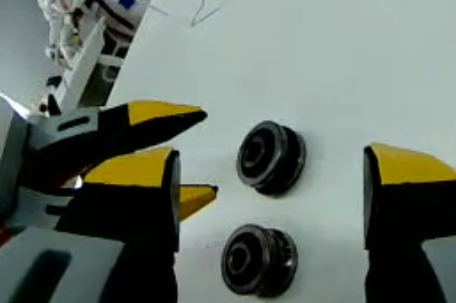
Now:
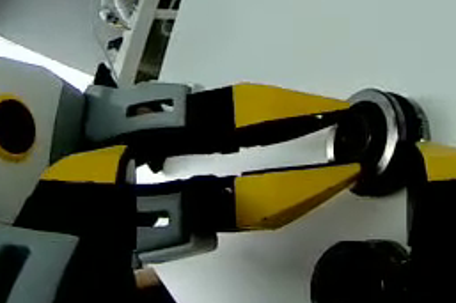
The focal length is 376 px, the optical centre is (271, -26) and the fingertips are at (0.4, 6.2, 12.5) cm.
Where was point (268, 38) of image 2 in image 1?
[206, 89]
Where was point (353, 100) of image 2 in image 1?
[257, 127]
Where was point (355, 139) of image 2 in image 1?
[254, 153]
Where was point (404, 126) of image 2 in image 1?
[289, 146]
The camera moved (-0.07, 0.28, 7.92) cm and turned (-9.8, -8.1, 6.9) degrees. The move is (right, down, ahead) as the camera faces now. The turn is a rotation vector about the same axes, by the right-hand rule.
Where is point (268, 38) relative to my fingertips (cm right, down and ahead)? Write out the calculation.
Match in image 1: (206, 89)
Lens distortion: too large to triangulate
Depth by eye ≈ 30.4 cm
Right of the camera = (x - centre x) · depth / focal length = (268 - 271) · 30.4 / 376 = -0.2 cm
Down from the camera = (y - centre y) · depth / focal length = (38 - (-26)) · 30.4 / 376 = 5.2 cm
Offset = (right, down, depth) - fingertips = (-0.2, 5.2, 30.4) - (0.4, 6.2, 12.5) = (-0.6, -1.0, 17.9) cm
Between the fingers? no
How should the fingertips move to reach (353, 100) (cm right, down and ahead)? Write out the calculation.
Match in image 1: (257, 127)
Lens distortion: too large to triangulate
Depth by eye ≈ 14.5 cm
Right of the camera ≈ 3.4 cm
Down from the camera ≈ 5.1 cm
Offset = (right, down, depth) - fingertips = (3.4, 5.1, 14.5) - (0.4, 6.2, 12.5) = (3.0, -1.1, 2.0) cm
Between the fingers? no
